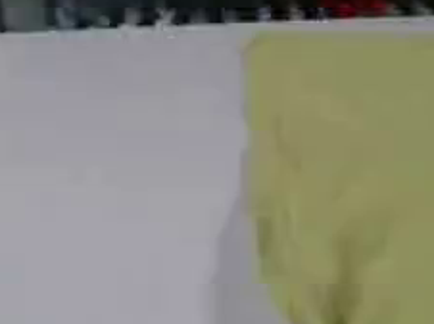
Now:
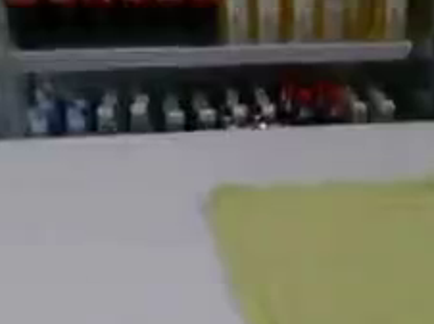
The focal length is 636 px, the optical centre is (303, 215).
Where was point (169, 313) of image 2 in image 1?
[175, 214]
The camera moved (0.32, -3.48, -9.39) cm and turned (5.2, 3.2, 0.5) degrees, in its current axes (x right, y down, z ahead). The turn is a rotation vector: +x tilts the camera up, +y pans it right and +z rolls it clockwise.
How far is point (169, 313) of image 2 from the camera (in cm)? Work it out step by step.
Match in image 1: (175, 214)
Lens distortion: small
Corrected for the turn = (175, 214) rotated by (-5.2, -3.2, -0.5) degrees = (137, 274)
Parallax in y = 274 - 313 = -39 px
Pixels from centre = 274 - 215 = 59 px
Depth = (focal length · move down - pixels from centre · move ahead) / parallax = (636 · (-3.48) - 59 · (-9.39)) / (-39) = (-2213.28 - (-554.01)) / (-39) = -1659.27 / (-39) = 42.5 cm
